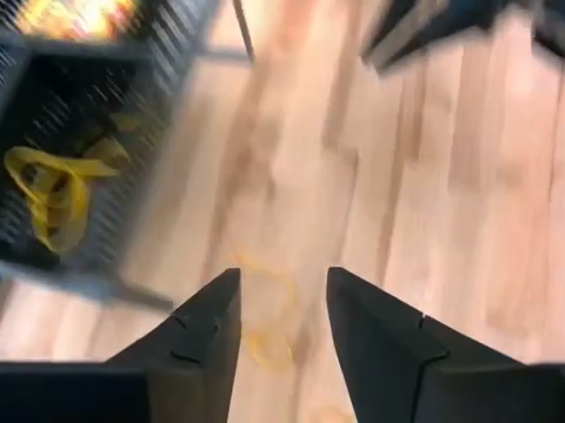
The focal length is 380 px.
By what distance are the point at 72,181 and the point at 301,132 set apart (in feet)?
0.797

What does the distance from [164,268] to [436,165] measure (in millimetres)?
295

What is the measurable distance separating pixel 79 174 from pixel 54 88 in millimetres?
74

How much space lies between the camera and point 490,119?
1.323 ft

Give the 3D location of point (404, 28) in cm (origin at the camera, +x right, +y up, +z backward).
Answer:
(8.0, 12.1, -25.9)

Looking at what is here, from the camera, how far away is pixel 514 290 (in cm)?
34.7

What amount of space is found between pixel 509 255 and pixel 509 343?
0.077m

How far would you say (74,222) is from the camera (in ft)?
0.844

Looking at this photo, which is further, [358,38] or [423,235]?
[358,38]

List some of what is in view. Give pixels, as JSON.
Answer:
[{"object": "yellow rubber band", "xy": [54, 193]}]

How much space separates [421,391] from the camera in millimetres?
61

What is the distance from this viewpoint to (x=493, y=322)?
1.116 ft

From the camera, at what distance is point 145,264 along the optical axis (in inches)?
15.31

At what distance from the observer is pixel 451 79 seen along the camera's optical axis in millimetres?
423

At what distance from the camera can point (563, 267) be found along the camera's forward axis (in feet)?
1.147

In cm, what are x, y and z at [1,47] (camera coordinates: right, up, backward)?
(-20.4, 11.9, -25.9)

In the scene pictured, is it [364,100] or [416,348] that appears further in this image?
[364,100]

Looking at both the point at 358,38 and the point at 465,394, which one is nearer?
the point at 465,394
